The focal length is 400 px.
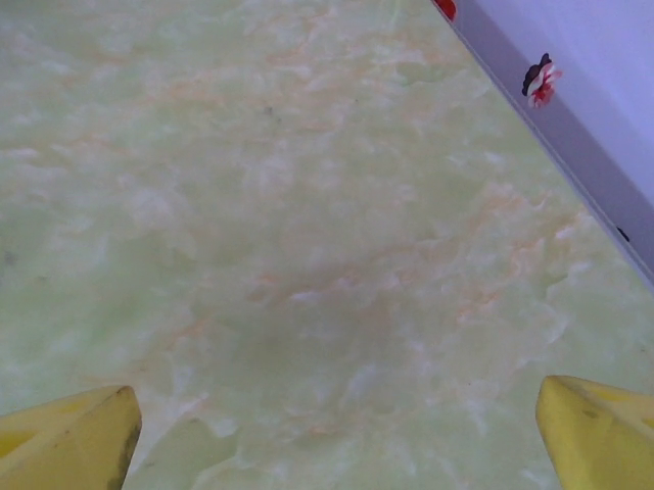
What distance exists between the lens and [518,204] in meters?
0.272

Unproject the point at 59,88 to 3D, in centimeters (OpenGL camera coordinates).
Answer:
(-19.3, 11.2, -28.0)

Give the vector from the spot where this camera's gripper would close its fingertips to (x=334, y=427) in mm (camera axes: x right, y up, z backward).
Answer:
(1, -53, -102)

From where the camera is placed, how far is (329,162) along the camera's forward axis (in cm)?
27.3

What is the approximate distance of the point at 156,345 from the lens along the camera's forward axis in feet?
0.672

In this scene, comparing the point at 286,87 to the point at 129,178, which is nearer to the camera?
the point at 129,178

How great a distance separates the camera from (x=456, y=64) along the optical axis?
1.108ft

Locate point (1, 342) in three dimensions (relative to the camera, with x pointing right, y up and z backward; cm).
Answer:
(-16.5, -4.9, -19.8)

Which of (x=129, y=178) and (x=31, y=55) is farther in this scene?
(x=31, y=55)

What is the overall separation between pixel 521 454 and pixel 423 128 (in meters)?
0.219

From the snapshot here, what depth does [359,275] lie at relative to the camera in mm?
235

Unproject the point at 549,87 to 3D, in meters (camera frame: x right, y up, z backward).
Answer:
(0.198, 0.143, -0.356)

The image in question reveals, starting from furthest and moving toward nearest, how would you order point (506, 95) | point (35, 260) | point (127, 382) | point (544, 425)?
point (506, 95), point (35, 260), point (127, 382), point (544, 425)

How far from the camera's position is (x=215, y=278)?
0.739 feet

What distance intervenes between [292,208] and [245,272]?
2.02 inches

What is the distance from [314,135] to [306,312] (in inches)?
5.18

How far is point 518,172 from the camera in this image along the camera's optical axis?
28.7 cm

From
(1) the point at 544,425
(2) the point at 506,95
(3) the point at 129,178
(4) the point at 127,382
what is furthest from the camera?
(2) the point at 506,95

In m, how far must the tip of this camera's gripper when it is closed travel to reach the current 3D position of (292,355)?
0.120

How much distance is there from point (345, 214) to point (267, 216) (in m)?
0.050

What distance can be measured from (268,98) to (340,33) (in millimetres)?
103

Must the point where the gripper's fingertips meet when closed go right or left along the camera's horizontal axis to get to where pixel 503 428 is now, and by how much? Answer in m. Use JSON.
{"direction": "right", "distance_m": 0.087}

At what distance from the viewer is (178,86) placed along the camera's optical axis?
293mm

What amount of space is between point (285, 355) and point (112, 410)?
0.129 metres

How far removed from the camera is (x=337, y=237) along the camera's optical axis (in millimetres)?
246

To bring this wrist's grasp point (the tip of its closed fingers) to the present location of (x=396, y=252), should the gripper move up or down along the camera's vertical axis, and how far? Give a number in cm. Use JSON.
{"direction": "up", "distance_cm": 3.2}

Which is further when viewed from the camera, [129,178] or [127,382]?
[129,178]
